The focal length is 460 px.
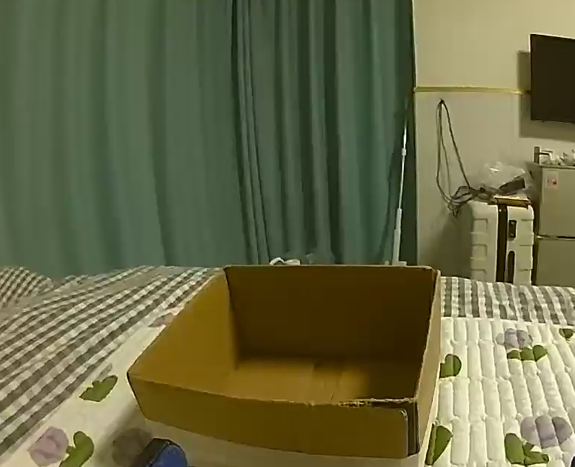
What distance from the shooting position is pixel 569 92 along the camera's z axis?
1.801m

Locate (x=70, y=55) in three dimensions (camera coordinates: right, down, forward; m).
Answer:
(-0.717, -0.587, 1.276)

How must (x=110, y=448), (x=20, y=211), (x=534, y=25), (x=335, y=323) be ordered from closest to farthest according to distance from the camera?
(x=110, y=448) → (x=335, y=323) → (x=20, y=211) → (x=534, y=25)

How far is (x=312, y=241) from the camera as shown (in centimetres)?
247.1

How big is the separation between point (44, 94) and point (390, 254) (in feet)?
5.779

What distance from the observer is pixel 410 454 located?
0.863 feet

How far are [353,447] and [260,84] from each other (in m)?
2.355

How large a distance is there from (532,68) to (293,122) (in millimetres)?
1240

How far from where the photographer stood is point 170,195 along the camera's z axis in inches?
72.98

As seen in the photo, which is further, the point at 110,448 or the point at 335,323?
the point at 335,323

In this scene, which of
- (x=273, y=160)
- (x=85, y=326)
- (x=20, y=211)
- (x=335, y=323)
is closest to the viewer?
(x=335, y=323)

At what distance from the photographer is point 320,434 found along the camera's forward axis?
0.271 meters

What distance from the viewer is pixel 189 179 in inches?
78.46

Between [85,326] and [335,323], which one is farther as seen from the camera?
[85,326]

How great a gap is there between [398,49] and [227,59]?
89.5 cm

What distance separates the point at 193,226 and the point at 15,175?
98.2 cm

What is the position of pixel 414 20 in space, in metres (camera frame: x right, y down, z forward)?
(0.580, -1.108, 2.086)

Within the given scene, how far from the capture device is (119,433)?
392mm

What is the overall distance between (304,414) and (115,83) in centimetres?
151.7

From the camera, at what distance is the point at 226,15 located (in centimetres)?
229.8

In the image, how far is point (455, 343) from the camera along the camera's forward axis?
47.8 centimetres

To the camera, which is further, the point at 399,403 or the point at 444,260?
the point at 444,260

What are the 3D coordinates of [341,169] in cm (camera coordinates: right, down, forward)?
(27.0, -33.2, 232.3)
